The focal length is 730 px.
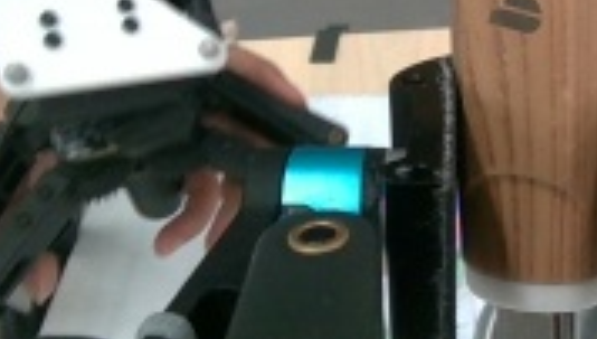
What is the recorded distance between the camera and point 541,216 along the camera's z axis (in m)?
0.089

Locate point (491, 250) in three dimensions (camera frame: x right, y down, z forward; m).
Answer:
(0.025, 0.011, 0.093)

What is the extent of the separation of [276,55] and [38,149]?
0.375 m

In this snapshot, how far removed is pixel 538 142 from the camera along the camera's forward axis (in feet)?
0.287

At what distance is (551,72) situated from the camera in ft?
0.280

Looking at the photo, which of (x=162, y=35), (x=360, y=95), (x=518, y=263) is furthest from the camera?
(x=360, y=95)

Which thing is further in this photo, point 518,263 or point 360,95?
point 360,95

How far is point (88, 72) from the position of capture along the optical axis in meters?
0.227

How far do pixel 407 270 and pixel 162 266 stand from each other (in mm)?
415

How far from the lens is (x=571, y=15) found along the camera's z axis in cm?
8.3

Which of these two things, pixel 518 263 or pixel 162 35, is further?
pixel 162 35

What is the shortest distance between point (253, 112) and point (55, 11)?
0.078 m

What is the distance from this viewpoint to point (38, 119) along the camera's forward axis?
268mm

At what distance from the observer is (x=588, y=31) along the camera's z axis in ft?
0.277

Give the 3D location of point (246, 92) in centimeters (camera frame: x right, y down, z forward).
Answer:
(-1.8, -2.9, 27.9)

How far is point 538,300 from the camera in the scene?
0.090 m

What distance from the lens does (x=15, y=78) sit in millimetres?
227

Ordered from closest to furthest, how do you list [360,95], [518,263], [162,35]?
[518,263] < [162,35] < [360,95]

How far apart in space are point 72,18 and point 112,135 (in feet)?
0.172

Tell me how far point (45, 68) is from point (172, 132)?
5.3 cm

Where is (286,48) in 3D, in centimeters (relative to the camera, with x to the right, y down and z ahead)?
(-0.8, -10.4, 64.0)
